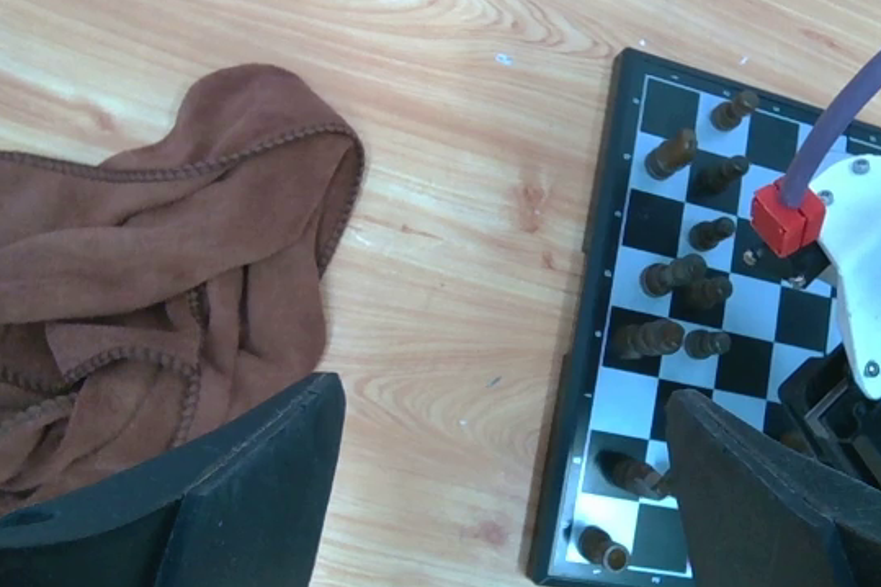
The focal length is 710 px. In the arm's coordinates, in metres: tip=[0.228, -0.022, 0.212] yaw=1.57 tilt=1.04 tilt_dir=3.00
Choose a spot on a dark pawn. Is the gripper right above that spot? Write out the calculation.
Dark pawn: at (664, 278)
Where the gripper would land: (412, 407)
Offset right in the image ≈ 0.115 m
Offset up in the image ≈ 0.063 m
Image right, in the arm's axes = (cos(yaw), sin(yaw)) = (cos(1.57), sin(1.57)) = (0.001, 1.000)
Image up, in the arm's axes = (-sin(yaw), cos(yaw)) = (-1.000, 0.001)
Move = offset right · image right + offset up · image up = 0.115 · (0.001, 1.000) + 0.063 · (-1.000, 0.001) = (-0.063, 0.115) m
Goal = tip + move = (0.228, -0.022) + (-0.063, 0.115) = (0.165, 0.093) m
Distance to move = √((-0.063)² + 0.115²) = 0.131 m
Lined up (within 0.02 m)? 0.131 ≥ 0.02, so no
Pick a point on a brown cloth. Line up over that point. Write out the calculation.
Brown cloth: at (120, 319)
Where the gripper would land: (412, 407)
Offset right in the image ≈ -0.127 m
Offset up in the image ≈ 0.033 m
Image right, in the arm's axes = (cos(yaw), sin(yaw)) = (cos(1.57), sin(1.57)) = (0.001, 1.000)
Image up, in the arm's axes = (-sin(yaw), cos(yaw)) = (-1.000, 0.001)
Move = offset right · image right + offset up · image up = -0.127 · (0.001, 1.000) + 0.033 · (-1.000, 0.001) = (-0.033, -0.127) m
Goal = tip + move = (0.228, -0.022) + (-0.033, -0.127) = (0.195, -0.149) m
Distance to move = √((-0.033)² + (-0.127)²) = 0.131 m
Lined up before the move (within 0.02 m)? 0.131 ≥ 0.02, so no
